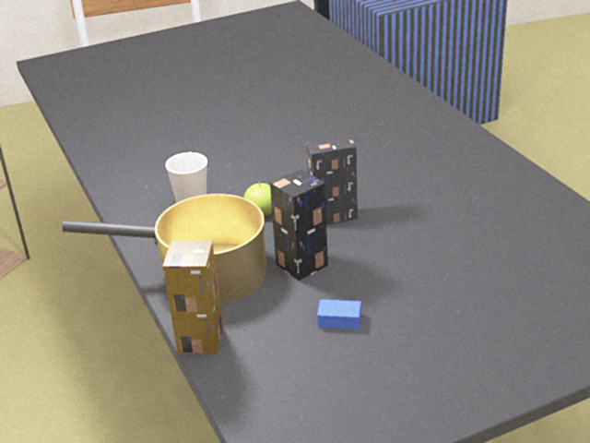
1. Find the distance between the cup at 187,175 and the camera.
~1.85 m
2. How far from the camera would you say the surface at 186,307 is?
~1.50 m
3. distance camera the block at 339,314
~1.58 m
4. Depth estimate for the box at 336,176, please.
~1.81 m
5. How far away from the viewer does the surface at 384,285 sit?
~1.69 m
